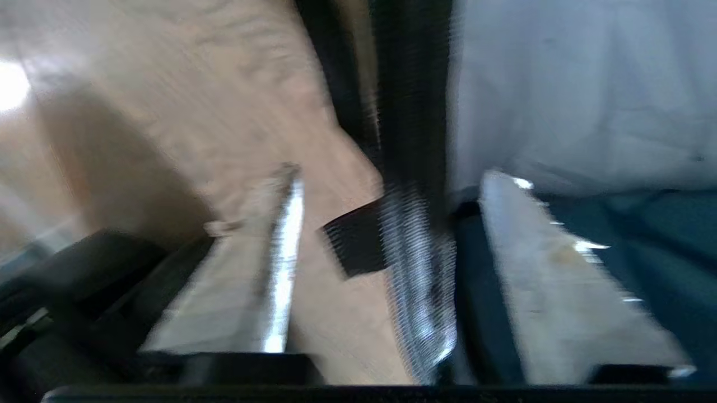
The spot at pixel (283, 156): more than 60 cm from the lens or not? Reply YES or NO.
NO.
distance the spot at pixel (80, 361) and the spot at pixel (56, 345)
2.9 cm.
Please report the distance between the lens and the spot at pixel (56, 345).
32.6 cm.
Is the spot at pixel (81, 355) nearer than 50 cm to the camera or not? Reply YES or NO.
YES.
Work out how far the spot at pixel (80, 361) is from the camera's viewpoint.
32.1 cm.
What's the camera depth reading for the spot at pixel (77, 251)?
46.4 cm.
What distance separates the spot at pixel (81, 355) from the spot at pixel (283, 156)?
26.0 cm.
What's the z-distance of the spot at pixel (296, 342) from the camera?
56.5 cm.
